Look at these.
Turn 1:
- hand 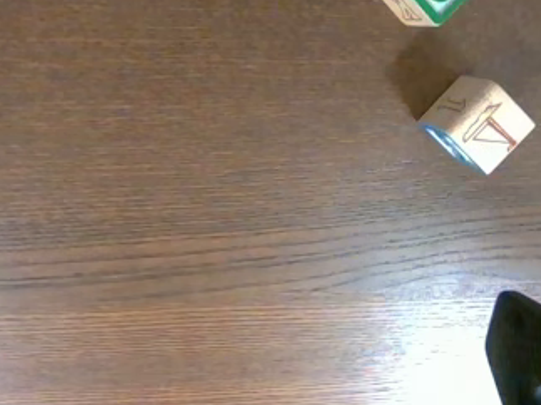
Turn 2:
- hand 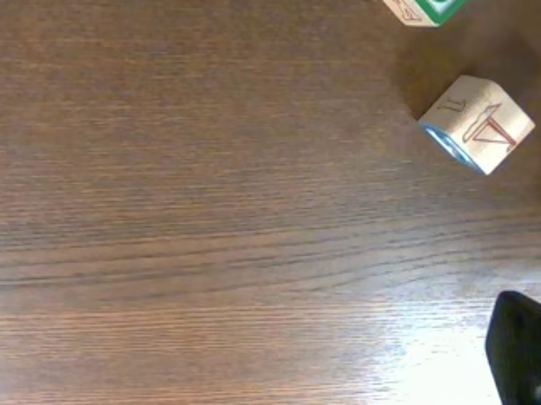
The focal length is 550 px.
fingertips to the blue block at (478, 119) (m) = 0.183
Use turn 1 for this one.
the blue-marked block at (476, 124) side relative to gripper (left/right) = right
